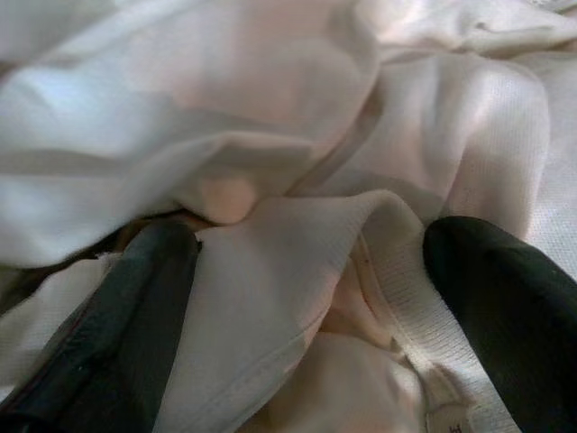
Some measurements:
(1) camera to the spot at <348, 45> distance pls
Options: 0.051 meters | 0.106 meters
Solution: 0.106 meters
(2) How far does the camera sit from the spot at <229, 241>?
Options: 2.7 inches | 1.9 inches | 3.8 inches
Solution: 3.8 inches
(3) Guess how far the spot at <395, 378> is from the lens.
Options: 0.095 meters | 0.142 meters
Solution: 0.095 meters
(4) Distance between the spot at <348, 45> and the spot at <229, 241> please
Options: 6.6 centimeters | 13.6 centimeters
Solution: 6.6 centimeters
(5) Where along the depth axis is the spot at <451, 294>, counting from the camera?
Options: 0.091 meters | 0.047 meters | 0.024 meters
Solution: 0.091 meters
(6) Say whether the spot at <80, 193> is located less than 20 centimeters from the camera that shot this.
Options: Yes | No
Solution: Yes
